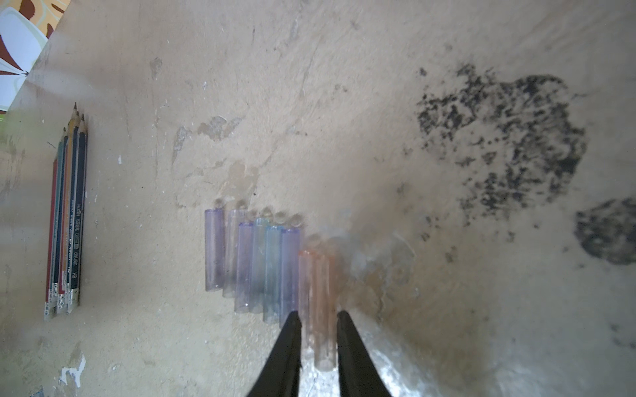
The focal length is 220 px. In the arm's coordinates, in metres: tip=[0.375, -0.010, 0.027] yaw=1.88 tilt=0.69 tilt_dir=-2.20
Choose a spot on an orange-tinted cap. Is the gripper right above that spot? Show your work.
Orange-tinted cap: at (323, 309)
Where the gripper would land: (330, 312)
Offset right in the picture ~ -0.004 m
Offset up in the picture ~ 0.001 m
Picture right, in the arm's axes = (cos(yaw), sin(yaw)) = (cos(1.88), sin(1.88)) = (-0.304, 0.953)
Picture up, in the arm's axes = (-sin(yaw), cos(yaw)) = (-0.953, -0.304)
Move = offset right * picture right + offset up * picture up = -0.004 * (-0.304, 0.953) + 0.001 * (-0.953, -0.304) = (0.000, -0.004) m
Goal = tip + move = (0.375, -0.010) + (0.000, -0.004) = (0.375, -0.014) m
Distance to move = sqrt(0.000**2 + (-0.004)**2) = 0.004 m
Lined up (within 0.02 m)? 0.004 < 0.02, so yes
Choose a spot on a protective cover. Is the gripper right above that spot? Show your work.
Protective cover: at (254, 265)
Where the gripper would land: (330, 312)
Offset right in the picture ~ -0.047 m
Offset up in the picture ~ 0.017 m
Picture right, in the arm's axes = (cos(yaw), sin(yaw)) = (cos(1.88), sin(1.88)) = (-0.304, 0.953)
Picture up, in the arm's axes = (-sin(yaw), cos(yaw)) = (-0.953, -0.304)
Move = offset right * picture right + offset up * picture up = -0.047 * (-0.304, 0.953) + 0.017 * (-0.953, -0.304) = (-0.002, -0.050) m
Goal = tip + move = (0.375, -0.010) + (-0.002, -0.050) = (0.373, -0.060) m
Distance to move = sqrt((-0.002)**2 + (-0.050)**2) = 0.050 m
Lined up (within 0.02 m)? 0.050 >= 0.02, so no
